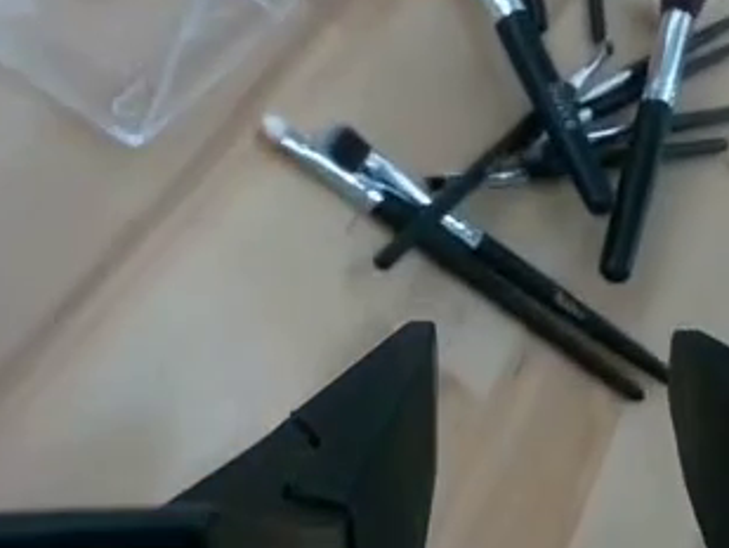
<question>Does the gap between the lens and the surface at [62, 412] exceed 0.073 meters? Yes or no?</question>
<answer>yes</answer>
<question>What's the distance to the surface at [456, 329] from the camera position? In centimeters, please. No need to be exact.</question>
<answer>22 centimeters</answer>
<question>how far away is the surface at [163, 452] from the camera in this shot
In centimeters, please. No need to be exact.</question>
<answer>18 centimeters</answer>
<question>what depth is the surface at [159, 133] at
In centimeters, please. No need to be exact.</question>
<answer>20 centimeters</answer>
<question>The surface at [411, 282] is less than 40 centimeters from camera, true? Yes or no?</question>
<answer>yes</answer>
